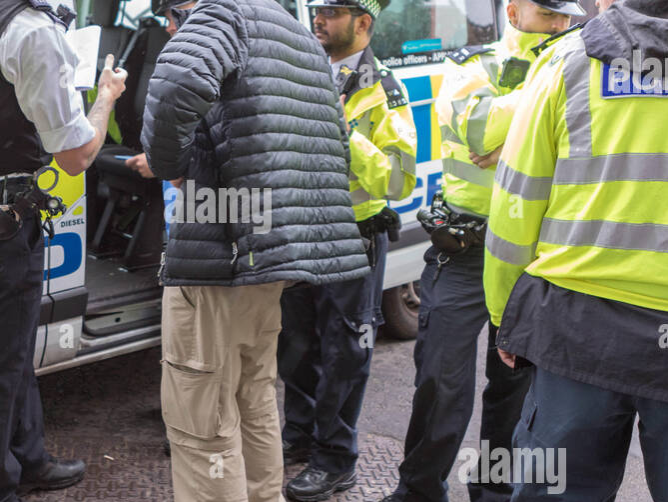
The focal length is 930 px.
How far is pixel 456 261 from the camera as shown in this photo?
10.9 feet

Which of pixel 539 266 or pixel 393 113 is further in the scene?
pixel 393 113

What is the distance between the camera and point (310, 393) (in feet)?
13.0

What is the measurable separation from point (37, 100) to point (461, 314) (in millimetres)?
1612

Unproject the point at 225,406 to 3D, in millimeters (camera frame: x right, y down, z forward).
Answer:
(-318, 454, 2691)

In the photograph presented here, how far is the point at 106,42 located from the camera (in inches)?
212

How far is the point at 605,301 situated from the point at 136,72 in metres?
3.65

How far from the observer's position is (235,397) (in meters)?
2.78

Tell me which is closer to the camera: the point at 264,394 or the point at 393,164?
the point at 264,394

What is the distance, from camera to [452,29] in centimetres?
543

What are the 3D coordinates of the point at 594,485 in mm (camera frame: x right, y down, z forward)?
(599, 544, 2245)

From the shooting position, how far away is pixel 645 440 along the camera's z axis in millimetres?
2232

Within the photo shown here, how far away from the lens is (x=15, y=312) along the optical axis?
116 inches

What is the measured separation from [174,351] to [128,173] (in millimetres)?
2575

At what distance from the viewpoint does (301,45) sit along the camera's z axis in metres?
2.78

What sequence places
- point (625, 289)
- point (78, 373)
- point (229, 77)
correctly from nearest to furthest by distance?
point (625, 289) → point (229, 77) → point (78, 373)

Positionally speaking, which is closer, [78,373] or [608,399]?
[608,399]

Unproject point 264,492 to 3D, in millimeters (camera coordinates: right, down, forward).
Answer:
(-221, 759, 2913)

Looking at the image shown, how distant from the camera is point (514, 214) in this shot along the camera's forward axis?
7.45 ft

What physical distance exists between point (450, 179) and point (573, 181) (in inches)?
47.5

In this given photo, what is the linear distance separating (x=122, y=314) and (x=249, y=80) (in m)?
1.85

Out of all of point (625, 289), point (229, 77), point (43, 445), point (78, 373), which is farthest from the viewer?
point (78, 373)

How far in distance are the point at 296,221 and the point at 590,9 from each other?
41.2ft
